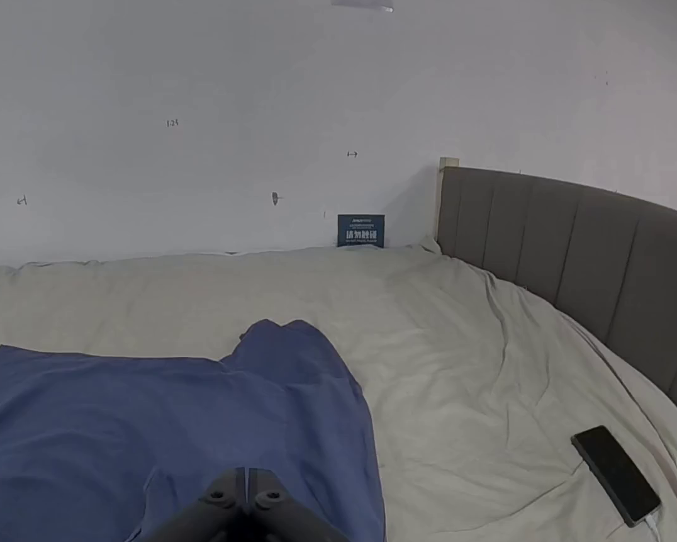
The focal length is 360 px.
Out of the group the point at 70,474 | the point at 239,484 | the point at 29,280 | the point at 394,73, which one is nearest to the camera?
the point at 239,484

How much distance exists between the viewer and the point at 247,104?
1.100 metres

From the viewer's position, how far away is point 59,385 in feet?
1.286

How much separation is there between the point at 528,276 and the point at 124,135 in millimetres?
1270

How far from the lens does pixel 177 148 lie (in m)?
1.083

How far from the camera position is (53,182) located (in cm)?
98.8

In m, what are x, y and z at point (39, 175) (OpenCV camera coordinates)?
(-1.059, -0.401, 0.963)

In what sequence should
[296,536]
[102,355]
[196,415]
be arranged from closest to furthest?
[296,536], [196,415], [102,355]

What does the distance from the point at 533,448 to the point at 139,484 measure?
465 mm

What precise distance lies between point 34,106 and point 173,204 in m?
0.686

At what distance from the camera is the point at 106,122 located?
0.990 m

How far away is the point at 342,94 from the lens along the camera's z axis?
3.816 ft

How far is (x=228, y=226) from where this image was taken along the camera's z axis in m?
1.197

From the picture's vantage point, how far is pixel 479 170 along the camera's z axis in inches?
39.78

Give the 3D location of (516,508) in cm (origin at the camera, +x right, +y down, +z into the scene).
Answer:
(20.5, 23.5, 29.6)

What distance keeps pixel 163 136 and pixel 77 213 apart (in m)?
0.429

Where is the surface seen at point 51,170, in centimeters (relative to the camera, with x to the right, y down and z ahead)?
(-99.9, -41.1, 97.3)

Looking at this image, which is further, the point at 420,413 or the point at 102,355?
the point at 102,355

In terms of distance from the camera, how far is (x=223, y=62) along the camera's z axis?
1.039 m

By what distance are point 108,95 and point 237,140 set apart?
0.491 m

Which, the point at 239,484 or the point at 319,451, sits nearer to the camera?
the point at 239,484

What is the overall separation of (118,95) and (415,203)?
1127 mm

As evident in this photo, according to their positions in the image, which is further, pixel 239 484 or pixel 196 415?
pixel 196 415
